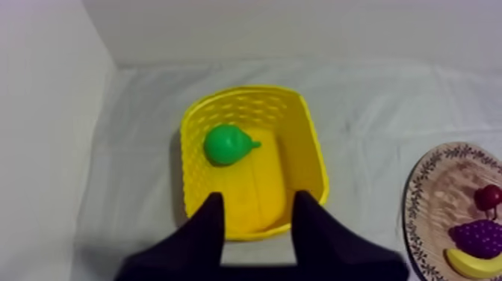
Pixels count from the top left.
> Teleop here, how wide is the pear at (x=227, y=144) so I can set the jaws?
3.0in
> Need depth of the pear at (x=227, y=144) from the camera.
19.0in
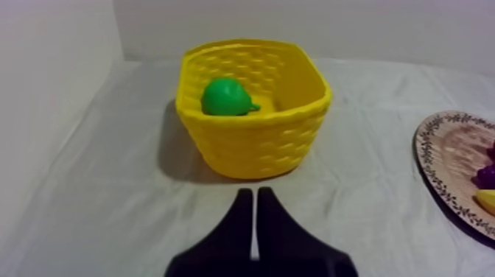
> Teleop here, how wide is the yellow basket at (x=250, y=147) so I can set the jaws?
6.9in
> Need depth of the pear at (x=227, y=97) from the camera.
16.3in
